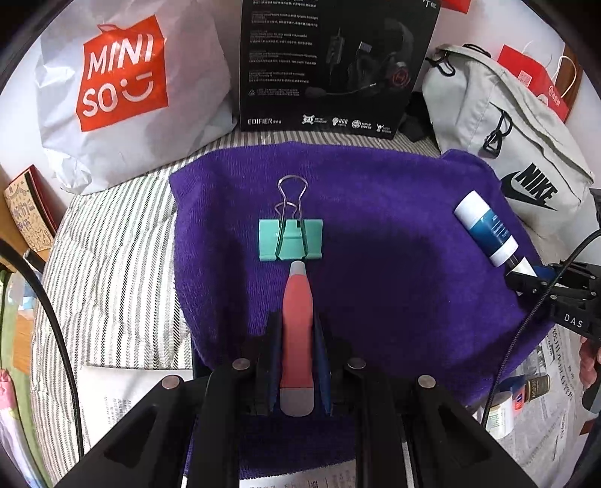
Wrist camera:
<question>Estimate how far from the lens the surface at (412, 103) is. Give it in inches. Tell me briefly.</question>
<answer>Depth: 11.3 inches.</answer>
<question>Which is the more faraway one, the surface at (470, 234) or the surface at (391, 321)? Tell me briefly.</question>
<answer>It would be the surface at (470, 234).</answer>
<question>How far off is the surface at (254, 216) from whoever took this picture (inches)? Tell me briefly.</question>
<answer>The depth is 6.6 inches.</answer>
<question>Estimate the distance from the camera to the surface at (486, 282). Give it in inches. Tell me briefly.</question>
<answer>Approximately 6.4 inches.</answer>
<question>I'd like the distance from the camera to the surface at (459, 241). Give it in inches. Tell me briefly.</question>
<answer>7.2 inches.</answer>
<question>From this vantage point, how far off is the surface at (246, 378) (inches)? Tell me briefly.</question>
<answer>I'd estimate 2.8 inches.</answer>
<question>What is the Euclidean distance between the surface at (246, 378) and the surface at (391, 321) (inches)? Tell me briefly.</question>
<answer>Straight line: 4.1 inches.</answer>
